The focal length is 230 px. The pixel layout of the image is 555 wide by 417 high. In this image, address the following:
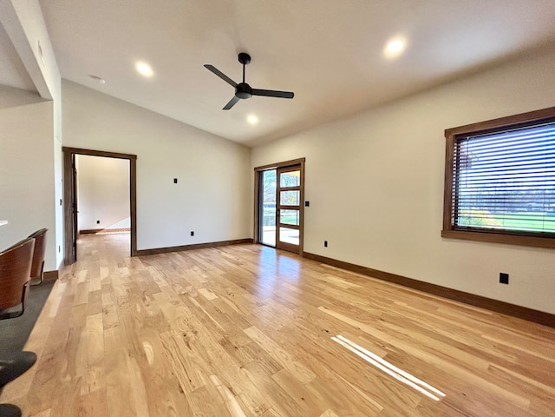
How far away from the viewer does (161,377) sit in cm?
154

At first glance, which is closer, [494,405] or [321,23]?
[494,405]

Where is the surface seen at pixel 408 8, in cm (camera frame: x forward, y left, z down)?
(199, -113, -172)

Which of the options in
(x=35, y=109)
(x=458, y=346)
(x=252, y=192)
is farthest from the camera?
(x=252, y=192)

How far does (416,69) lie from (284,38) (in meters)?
1.58

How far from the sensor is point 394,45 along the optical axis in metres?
2.42

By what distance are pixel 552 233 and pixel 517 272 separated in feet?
1.65

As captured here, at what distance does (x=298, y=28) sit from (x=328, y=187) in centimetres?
263

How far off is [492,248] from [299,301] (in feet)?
7.52

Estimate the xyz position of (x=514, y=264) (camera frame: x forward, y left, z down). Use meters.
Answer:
(2.50, -2.57, 0.61)

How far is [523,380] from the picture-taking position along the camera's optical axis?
157 centimetres

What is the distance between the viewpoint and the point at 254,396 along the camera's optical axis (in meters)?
1.40

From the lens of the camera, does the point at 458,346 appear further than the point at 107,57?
No

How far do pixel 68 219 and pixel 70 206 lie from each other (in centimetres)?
25

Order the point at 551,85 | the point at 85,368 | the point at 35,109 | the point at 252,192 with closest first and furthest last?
the point at 85,368, the point at 551,85, the point at 35,109, the point at 252,192

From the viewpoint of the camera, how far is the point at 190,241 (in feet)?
18.4

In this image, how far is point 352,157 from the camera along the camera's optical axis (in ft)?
13.2

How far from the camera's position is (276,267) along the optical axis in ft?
13.8

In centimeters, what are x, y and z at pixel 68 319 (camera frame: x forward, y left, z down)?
(230, 209, 110)

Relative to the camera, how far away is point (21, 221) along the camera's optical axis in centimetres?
322

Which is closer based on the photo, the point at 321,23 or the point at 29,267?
the point at 29,267

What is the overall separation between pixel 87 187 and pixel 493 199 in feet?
36.2

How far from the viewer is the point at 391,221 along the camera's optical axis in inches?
137
